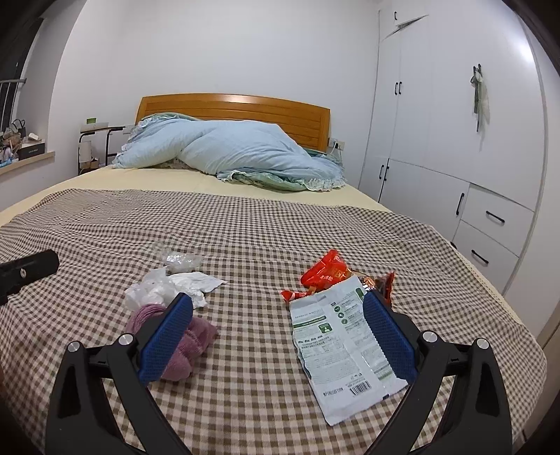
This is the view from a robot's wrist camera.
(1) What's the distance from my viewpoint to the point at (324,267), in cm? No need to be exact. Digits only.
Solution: 34
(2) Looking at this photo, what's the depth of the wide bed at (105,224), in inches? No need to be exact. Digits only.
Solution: 15
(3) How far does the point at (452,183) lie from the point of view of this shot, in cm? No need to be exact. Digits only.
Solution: 88
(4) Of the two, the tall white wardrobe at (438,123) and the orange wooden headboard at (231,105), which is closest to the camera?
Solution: tall white wardrobe
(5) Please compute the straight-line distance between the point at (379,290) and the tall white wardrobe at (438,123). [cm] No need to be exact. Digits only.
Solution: 131
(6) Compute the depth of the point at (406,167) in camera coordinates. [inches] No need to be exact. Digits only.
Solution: 51
